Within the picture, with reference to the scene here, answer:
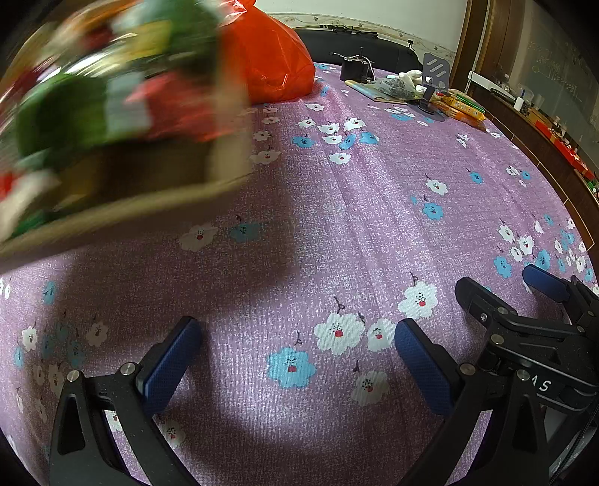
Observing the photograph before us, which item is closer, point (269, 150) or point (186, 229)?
point (186, 229)

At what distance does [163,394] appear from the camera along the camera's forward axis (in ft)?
0.210

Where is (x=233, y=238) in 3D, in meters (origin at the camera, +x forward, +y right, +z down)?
(0.144, -0.042, -0.009)

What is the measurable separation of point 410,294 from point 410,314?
0.013 metres

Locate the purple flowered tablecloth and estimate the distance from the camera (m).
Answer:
(374, 209), 0.164 m

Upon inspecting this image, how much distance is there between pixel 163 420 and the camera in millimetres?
78

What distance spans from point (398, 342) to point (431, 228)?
10.1 centimetres

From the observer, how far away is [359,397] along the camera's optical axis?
0.095 meters

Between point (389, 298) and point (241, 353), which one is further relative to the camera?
point (389, 298)

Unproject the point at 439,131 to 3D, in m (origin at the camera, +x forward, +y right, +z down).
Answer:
(0.266, 0.214, -0.182)

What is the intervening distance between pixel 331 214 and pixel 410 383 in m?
0.121

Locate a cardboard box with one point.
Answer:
(125,202)

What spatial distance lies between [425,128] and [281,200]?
10.37 inches

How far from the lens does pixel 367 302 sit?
0.124 metres

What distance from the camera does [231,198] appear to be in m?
0.164

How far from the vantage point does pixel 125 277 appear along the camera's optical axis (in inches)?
4.80

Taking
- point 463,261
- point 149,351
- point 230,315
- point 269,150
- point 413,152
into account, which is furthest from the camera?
point 413,152

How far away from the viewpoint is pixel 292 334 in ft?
0.370

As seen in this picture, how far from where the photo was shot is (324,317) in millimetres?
119
